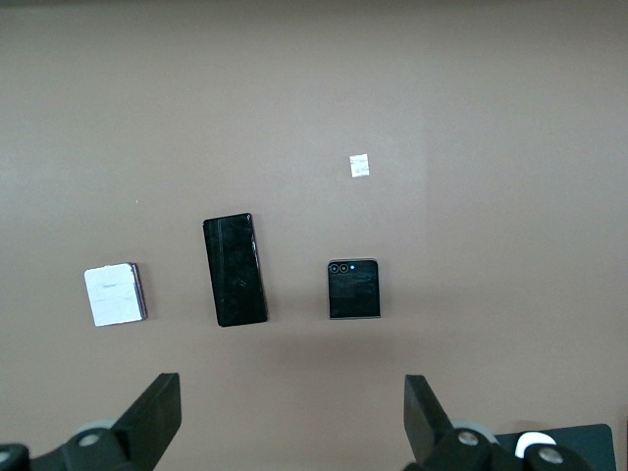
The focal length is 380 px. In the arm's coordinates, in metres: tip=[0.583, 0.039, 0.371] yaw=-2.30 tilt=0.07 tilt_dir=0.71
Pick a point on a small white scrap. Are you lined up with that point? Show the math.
Small white scrap: pixel (358, 161)
Where the gripper would land: (329, 263)
Error right in the image: about 0.043 m
Error up in the image: about 0.141 m
Image right, in the arm's axes = (cos(yaw), sin(yaw)) = (cos(-2.30), sin(-2.30)) = (-0.666, -0.746)
Image up, in the arm's axes = (-sin(yaw), cos(yaw)) = (0.746, -0.666)
Move = error right * image right + error up * image up = 0.043 * (-0.666, -0.746) + 0.141 * (0.746, -0.666) = (0.077, -0.126) m
Goal = tip + move = (0.583, 0.039) + (0.077, -0.126) = (0.660, -0.087) m
Length of the move = sqrt(0.077^2 + (-0.126)^2) = 0.148 m
Lined up (within 0.02 m)? 0.148 >= 0.02, so no
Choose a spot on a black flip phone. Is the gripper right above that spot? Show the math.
Black flip phone: pixel (230, 235)
Where the gripper would land: (329, 263)
Error right in the image: about -0.140 m
Error up in the image: about 0.041 m
Image right, in the arm's axes = (cos(yaw), sin(yaw)) = (cos(-2.30), sin(-2.30)) = (-0.666, -0.746)
Image up, in the arm's axes = (-sin(yaw), cos(yaw)) = (0.746, -0.666)
Move = error right * image right + error up * image up = -0.140 * (-0.666, -0.746) + 0.041 * (0.746, -0.666) = (0.124, 0.077) m
Goal = tip + move = (0.583, 0.039) + (0.124, 0.077) = (0.707, 0.116) m
Length of the move = sqrt(0.124^2 + 0.077^2) = 0.146 m
Lined up (within 0.02 m)? 0.146 >= 0.02, so no
